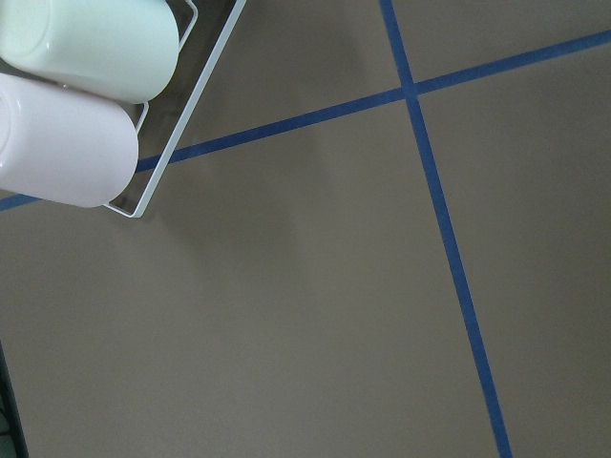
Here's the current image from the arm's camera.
**Please tell me whether the spot at pixel 581,254 or the spot at pixel 137,75 is farther from the camera.**
spot at pixel 581,254

**distance camera the spot at pixel 155,149
[millimetres] No need to be exact. Number only.**
377

**How far off is the spot at pixel 582,75 from whoever took this picture (millimetres)? No need to be exact. Number only.**
349

**How far does the camera sit from the spot at pixel 209,150 (millimetres)? No need to be exact. Number only.**
374

**What distance is the spot at pixel 442,33 from the camera at (millimetres)? No need to be exact. Number only.**
358

**the depth at the spot at pixel 301,203 (millimetres)? No need to be exact. Number only.**
368

**How far do you reckon the spot at pixel 155,149 is from the spot at pixel 442,33 (millimetres)? No need to be exact. Number only.**
255

